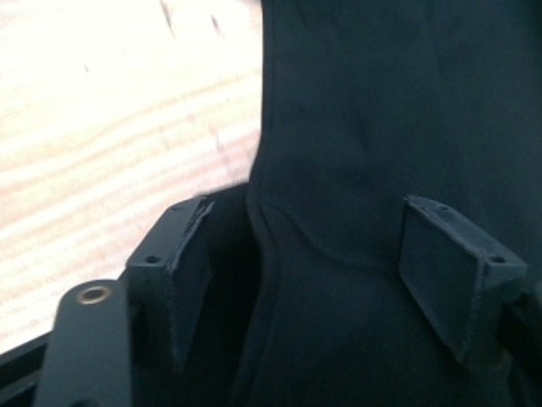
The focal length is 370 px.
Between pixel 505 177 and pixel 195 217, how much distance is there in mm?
104

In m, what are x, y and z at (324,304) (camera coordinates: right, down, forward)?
(0.013, 0.026, 0.093)

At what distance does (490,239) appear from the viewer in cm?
7.6

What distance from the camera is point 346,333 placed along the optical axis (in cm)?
9.0

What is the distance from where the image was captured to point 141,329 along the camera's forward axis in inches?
2.66

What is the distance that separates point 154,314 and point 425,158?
0.351 feet

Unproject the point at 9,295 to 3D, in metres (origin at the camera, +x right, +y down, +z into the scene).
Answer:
(-0.083, 0.029, 0.115)

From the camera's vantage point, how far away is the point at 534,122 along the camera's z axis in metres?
0.142

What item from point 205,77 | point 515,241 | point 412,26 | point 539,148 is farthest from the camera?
point 412,26

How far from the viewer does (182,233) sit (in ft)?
0.264

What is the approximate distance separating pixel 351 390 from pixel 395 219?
53mm

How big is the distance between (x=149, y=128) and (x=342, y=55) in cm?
9.4

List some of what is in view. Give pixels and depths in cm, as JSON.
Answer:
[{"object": "black cloth", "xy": [432, 102], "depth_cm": 15.6}]

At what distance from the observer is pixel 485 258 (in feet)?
0.228

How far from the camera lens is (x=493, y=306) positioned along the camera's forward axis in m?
0.070

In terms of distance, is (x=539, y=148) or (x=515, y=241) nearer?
(x=515, y=241)

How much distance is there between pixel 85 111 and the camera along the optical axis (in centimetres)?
15.2

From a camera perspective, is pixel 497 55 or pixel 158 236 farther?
pixel 497 55
